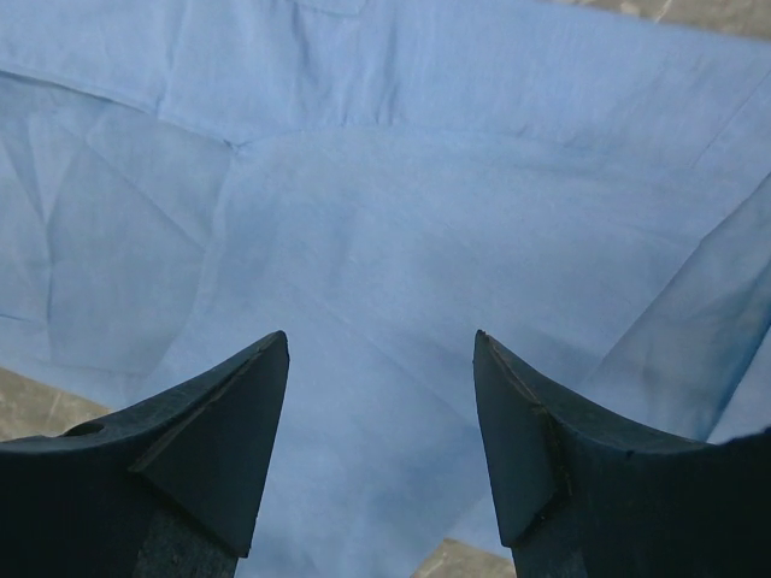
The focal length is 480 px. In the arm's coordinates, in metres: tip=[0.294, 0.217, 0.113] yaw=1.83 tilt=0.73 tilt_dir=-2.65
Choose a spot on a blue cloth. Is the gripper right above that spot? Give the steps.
Blue cloth: at (376, 180)
Where the gripper would land: (421, 295)
Offset right in the picture: about -0.022 m
Offset up in the picture: about 0.055 m
Picture right, in the arm's axes = (cos(yaw), sin(yaw)) = (cos(1.83), sin(1.83)) = (-0.256, 0.967)
Picture up, in the arm's axes = (-sin(yaw), cos(yaw)) = (-0.967, -0.256)
Move = offset right * picture right + offset up * picture up = -0.022 * (-0.256, 0.967) + 0.055 * (-0.967, -0.256) = (-0.048, -0.035) m
Target = tip + move = (0.294, 0.217) + (-0.048, -0.035) = (0.246, 0.182) m
Length of the move = sqrt((-0.048)^2 + (-0.035)^2) = 0.059 m
Lined up (within 0.02 m)? 0.059 >= 0.02, so no
